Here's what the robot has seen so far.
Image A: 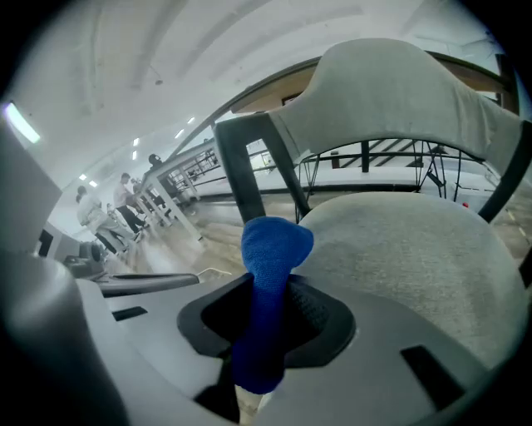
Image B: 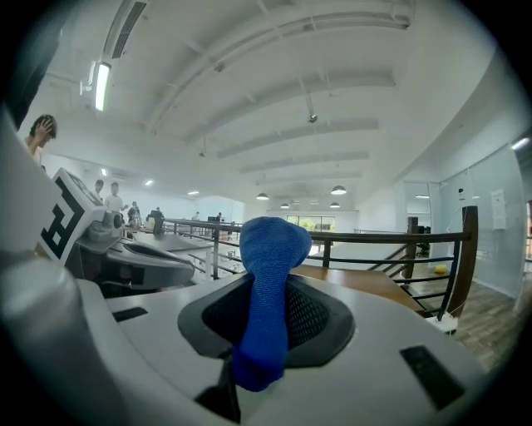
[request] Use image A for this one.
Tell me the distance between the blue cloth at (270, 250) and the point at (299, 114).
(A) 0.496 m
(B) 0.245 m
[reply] B
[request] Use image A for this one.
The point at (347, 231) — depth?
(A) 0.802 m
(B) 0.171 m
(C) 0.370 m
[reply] B
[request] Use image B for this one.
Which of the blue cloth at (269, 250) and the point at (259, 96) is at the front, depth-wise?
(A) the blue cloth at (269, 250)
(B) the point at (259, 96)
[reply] A
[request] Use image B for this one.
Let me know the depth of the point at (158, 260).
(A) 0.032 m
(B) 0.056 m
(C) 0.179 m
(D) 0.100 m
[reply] D
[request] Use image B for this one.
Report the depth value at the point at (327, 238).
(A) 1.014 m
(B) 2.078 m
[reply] A
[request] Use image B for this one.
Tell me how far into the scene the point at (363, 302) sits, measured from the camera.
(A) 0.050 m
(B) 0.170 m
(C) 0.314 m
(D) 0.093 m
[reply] A
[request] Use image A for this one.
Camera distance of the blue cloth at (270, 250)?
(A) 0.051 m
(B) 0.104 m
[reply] B
